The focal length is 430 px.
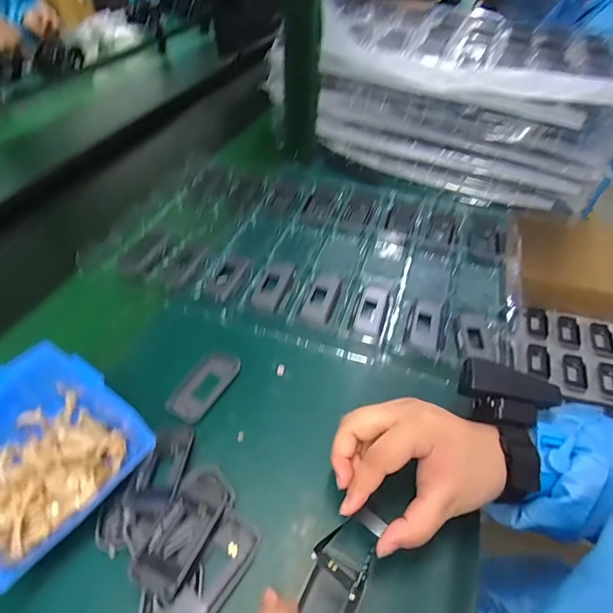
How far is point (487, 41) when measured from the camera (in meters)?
0.649

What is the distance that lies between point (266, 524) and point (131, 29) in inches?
56.31

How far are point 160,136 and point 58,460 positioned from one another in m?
0.935

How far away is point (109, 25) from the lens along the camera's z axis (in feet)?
3.932

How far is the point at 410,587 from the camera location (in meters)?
0.289

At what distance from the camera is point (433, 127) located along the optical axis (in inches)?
24.29

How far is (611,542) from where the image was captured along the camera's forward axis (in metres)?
0.244

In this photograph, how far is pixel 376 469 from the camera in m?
0.298

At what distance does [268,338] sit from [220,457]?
5.44 inches

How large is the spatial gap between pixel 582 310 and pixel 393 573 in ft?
2.440

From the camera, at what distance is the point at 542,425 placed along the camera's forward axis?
0.324 m

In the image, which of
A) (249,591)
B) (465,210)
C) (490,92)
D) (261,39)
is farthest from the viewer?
(261,39)

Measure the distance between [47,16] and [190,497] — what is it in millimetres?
1283

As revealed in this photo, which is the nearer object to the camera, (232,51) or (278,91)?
(278,91)

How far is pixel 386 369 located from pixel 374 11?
0.664 m

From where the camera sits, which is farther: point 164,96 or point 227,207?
point 164,96

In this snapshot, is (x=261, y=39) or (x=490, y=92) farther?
(x=261, y=39)

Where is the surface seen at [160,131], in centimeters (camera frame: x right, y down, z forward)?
(-36.1, -43.3, 105.8)

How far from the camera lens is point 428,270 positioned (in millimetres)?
548

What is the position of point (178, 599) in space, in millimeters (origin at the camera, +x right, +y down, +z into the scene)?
(-84, 192, 280)

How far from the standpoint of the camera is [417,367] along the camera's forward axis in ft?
1.403

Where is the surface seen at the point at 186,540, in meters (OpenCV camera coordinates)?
(-0.084, 0.165, 0.300)

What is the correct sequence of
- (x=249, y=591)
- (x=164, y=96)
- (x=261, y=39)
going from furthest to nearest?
(x=164, y=96), (x=261, y=39), (x=249, y=591)
